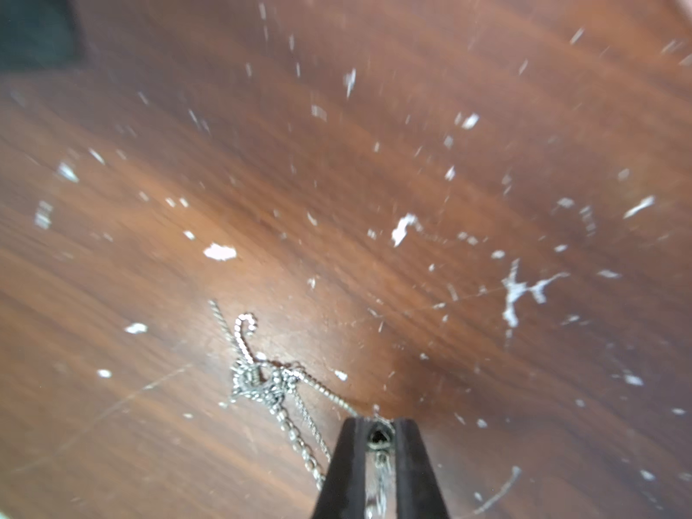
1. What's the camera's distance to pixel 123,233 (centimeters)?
15 cm.
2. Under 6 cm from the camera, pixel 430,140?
No.
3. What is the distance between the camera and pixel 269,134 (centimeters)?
15 cm.
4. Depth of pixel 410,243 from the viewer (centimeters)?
14 cm.
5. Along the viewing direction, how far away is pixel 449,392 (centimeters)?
13 cm.
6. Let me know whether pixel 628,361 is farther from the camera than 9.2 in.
No.
